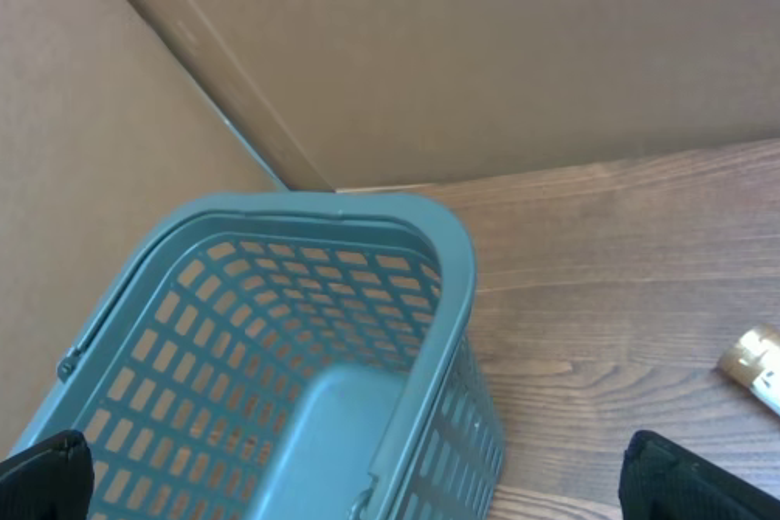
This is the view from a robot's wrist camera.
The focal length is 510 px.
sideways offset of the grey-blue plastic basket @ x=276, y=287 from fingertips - 6.5 cm left
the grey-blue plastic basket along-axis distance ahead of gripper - 35.3 cm
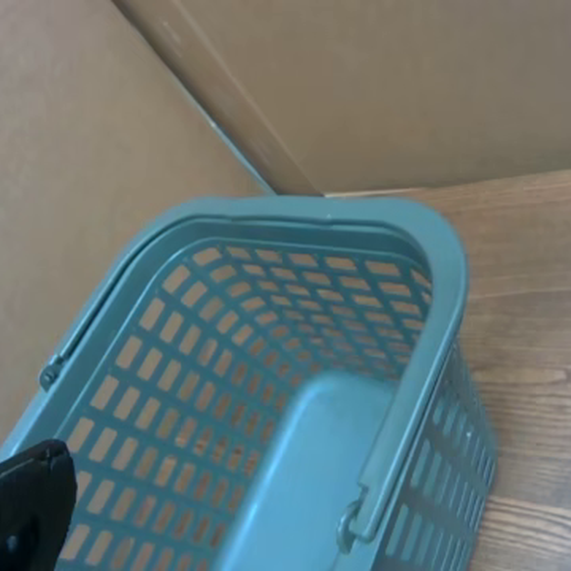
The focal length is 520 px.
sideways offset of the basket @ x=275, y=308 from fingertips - 5.6 cm left
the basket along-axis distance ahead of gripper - 35.8 cm
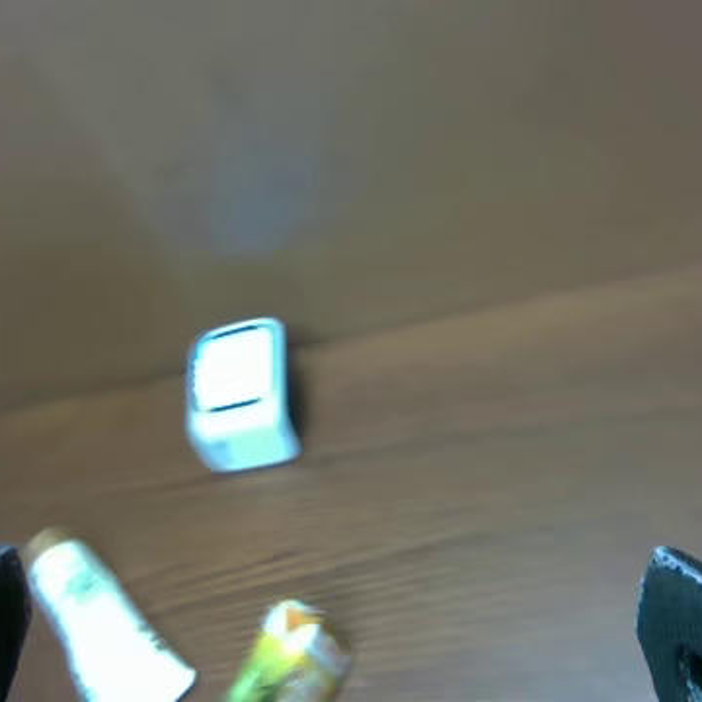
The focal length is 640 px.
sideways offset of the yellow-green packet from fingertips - 2.4 cm left
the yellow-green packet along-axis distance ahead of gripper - 20.4 cm
